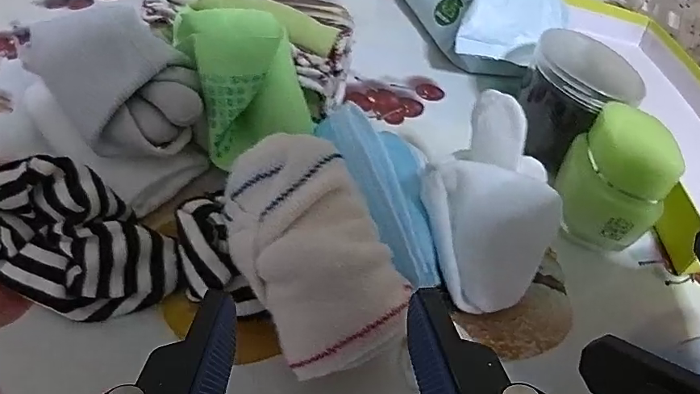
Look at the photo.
Any idea how wide the white towel located at (304, 242) is (centimetres)? Leave out the unit.
4.3
How long is the white towel located at (304, 242), measured along its longest visible side (centimetres)? Leave out the unit.
7.5
camera to the blue-and-white tissue pack located at (488, 12) distance pls
Use centimetres. Leave out the unit.
28.6
Find the real distance, not the image one, between the green lid located at (635, 151) and the white cloth located at (492, 205). Use centimetres. Leave out the unit.
8.3
How far is the blue-and-white tissue pack located at (488, 12) located from the white towel located at (304, 242) (centimetres)? Leave out the unit.
21.4
